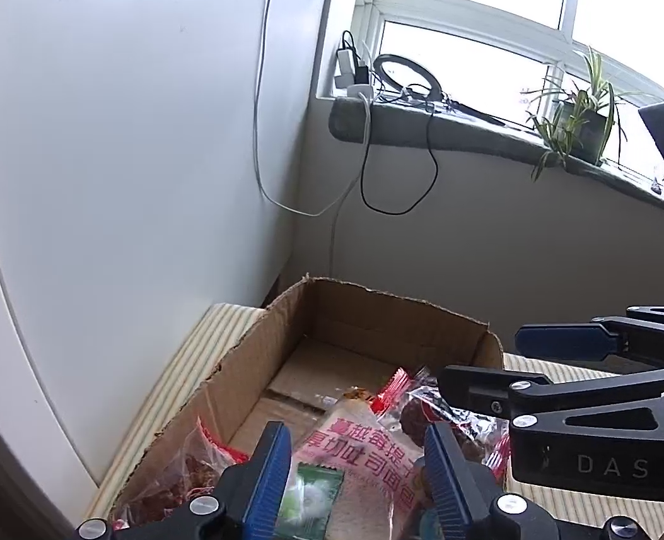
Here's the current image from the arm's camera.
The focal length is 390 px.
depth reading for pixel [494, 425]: 0.184 m
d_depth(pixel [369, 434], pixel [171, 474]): 0.058 m
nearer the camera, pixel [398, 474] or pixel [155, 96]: Pixel [398, 474]
